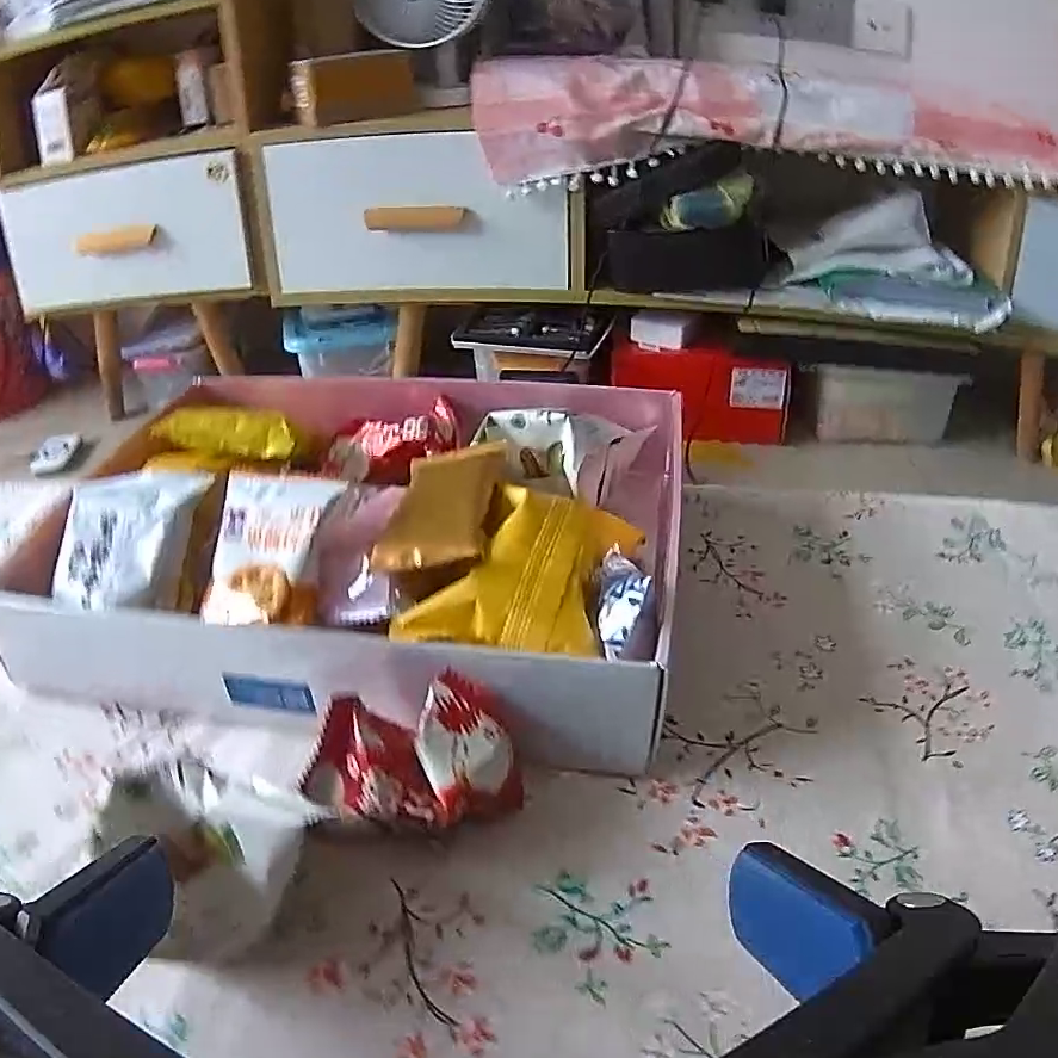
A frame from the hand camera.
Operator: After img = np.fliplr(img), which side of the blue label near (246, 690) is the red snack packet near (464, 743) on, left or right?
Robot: left
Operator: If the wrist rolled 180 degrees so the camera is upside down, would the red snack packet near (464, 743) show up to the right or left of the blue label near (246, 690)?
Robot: left
